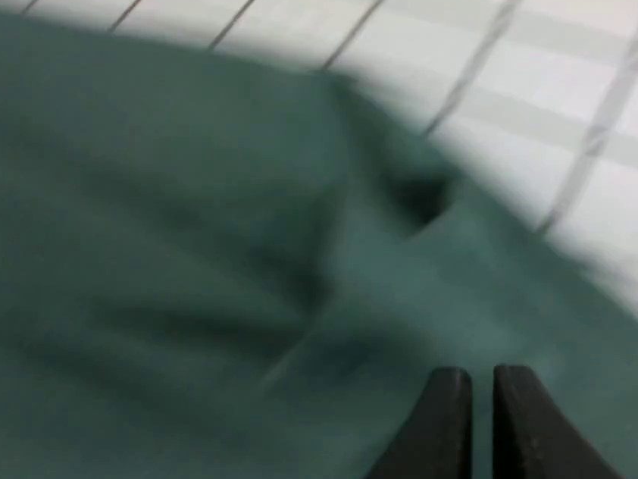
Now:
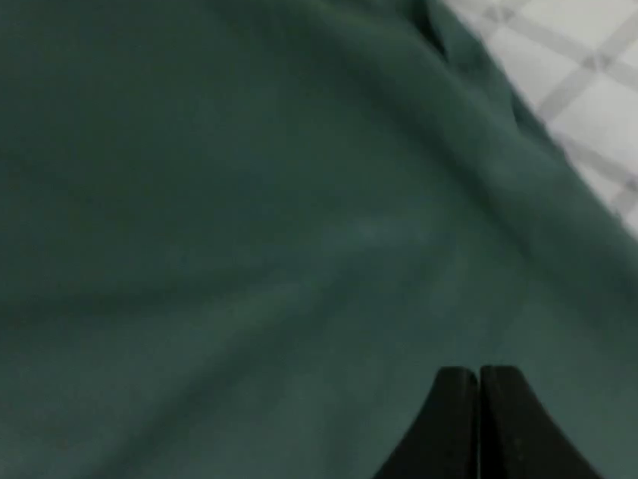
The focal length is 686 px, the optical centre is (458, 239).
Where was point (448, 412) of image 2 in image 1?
on the gripper
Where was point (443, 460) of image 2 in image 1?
on the gripper
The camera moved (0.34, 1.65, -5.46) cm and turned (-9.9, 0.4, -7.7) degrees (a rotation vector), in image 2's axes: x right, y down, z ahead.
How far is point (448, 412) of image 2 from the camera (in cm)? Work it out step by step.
Match in image 1: it moves with the camera, so can't triangulate
Estimated depth ≈ 9.7 cm
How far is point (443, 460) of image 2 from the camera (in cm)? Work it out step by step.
Match in image 1: it moves with the camera, so can't triangulate
Estimated depth ≈ 8.4 cm
